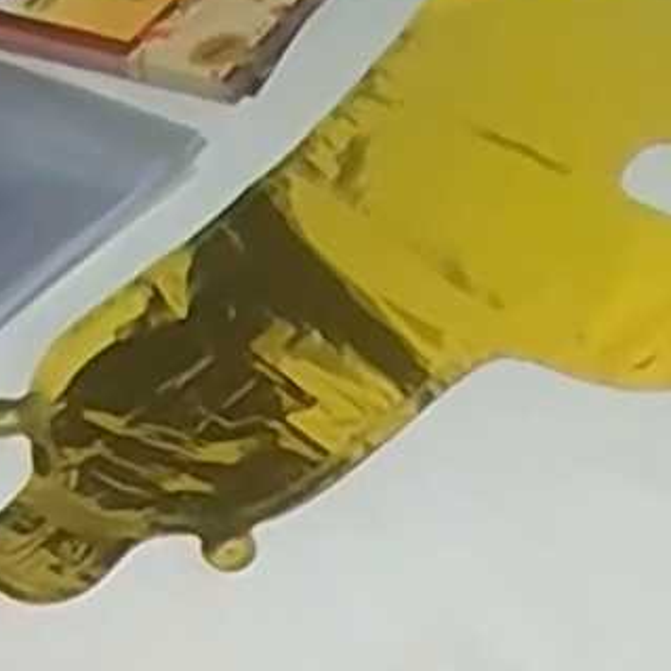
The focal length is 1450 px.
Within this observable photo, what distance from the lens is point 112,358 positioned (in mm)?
492

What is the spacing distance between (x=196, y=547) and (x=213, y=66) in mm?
258

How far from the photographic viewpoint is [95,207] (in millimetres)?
554

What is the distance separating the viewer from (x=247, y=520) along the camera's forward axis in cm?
44.3

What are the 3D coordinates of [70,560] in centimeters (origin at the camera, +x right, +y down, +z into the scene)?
(-8.0, 6.8, 43.2)

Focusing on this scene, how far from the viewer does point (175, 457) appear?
46.2cm

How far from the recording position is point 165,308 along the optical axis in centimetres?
51.3

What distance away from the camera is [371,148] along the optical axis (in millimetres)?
589

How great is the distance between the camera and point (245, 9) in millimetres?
653

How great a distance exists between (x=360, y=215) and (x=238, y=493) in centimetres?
14.9

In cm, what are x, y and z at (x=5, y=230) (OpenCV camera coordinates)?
(-12.5, -4.0, 54.7)

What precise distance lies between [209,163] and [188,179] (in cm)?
1.2

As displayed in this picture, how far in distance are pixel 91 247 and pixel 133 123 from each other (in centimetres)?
7.7

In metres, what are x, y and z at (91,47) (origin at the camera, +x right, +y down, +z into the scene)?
(-0.108, -0.127, 0.640)

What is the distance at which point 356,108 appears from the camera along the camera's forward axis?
1.994ft

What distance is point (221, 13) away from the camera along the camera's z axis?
0.652 metres

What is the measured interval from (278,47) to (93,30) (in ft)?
0.278

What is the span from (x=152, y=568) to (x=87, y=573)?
0.019 meters
